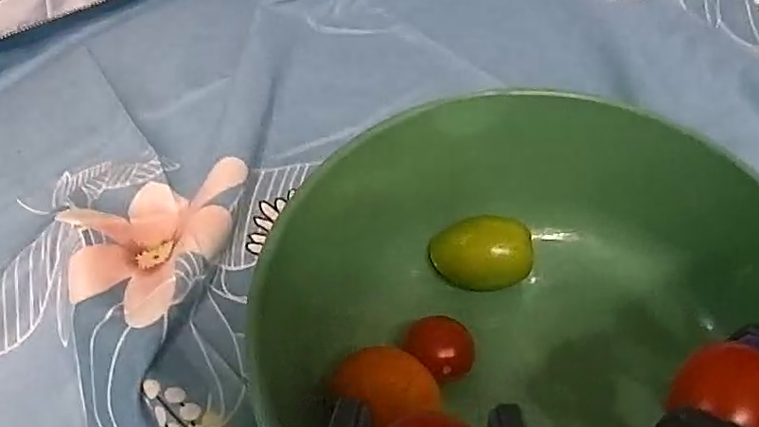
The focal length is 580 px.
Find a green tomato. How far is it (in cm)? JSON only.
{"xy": [483, 252], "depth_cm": 24.8}
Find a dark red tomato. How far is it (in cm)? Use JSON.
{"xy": [730, 381], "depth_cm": 11.6}
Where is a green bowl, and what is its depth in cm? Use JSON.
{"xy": [661, 248], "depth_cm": 25.3}
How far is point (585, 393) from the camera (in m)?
0.232
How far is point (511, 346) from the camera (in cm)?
24.4
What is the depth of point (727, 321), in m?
0.231
